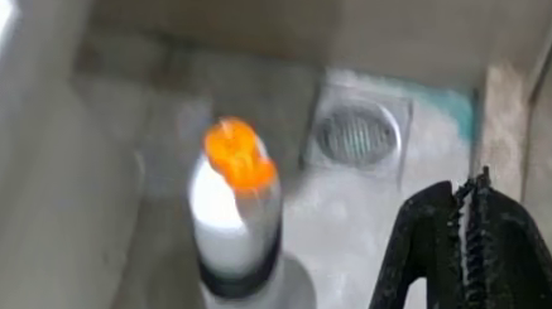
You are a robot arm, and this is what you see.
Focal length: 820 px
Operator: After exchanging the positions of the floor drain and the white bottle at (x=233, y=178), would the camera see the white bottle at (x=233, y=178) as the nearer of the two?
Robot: No
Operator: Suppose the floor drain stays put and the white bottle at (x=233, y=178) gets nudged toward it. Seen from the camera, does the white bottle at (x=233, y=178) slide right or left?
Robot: Right
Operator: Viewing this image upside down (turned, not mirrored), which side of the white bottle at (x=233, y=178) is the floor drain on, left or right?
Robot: Left
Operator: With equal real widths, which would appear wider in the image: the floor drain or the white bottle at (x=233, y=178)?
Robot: The white bottle
